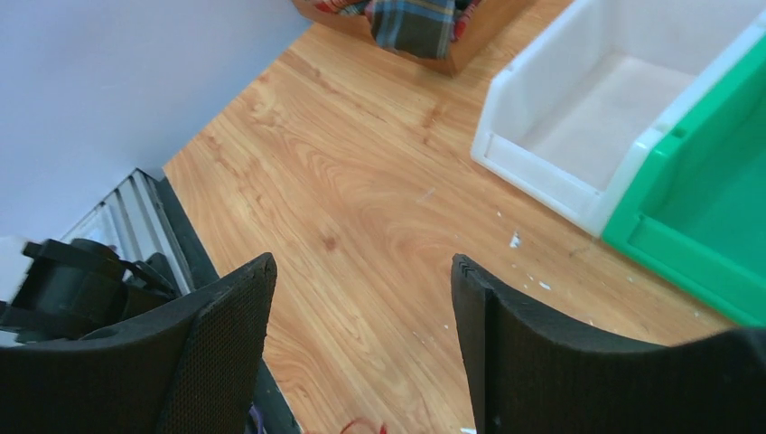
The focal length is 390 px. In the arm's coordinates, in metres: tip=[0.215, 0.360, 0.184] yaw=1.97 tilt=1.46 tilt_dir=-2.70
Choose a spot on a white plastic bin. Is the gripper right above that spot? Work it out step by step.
White plastic bin: at (589, 97)
Where the gripper would land: (464, 361)
Gap right in the picture ≈ 0.140 m
Gap up in the picture ≈ 0.209 m
Picture right, in the arm's axes = (cos(yaw), sin(yaw)) = (cos(1.97), sin(1.97)) = (-0.389, 0.921)
Picture up, in the arm's axes = (-sin(yaw), cos(yaw)) = (-0.921, -0.389)
Move = gap right * picture right + gap up * picture up = 0.140 * (-0.389, 0.921) + 0.209 * (-0.921, -0.389) = (-0.247, 0.048) m
Target = tip + move = (0.215, 0.360) + (-0.247, 0.048) = (-0.032, 0.408) m
Length of the move = sqrt((-0.247)^2 + 0.048^2) = 0.252 m
Lined up (within 0.02 m)? 0.252 >= 0.02, so no
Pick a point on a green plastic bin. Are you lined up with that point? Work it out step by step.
Green plastic bin: at (687, 223)
Where the gripper would land: (464, 361)
Gap right in the picture ≈ 0.166 m
Gap up in the picture ≈ 0.073 m
Picture right, in the arm's axes = (cos(yaw), sin(yaw)) = (cos(1.97), sin(1.97)) = (-0.389, 0.921)
Picture up, in the arm's axes = (-sin(yaw), cos(yaw)) = (-0.921, -0.389)
Move = gap right * picture right + gap up * picture up = 0.166 * (-0.389, 0.921) + 0.073 * (-0.921, -0.389) = (-0.132, 0.124) m
Target = tip + move = (0.215, 0.360) + (-0.132, 0.124) = (0.083, 0.484) m
Length of the move = sqrt((-0.132)^2 + 0.124^2) = 0.181 m
Lined up (within 0.02 m)? 0.181 >= 0.02, so no
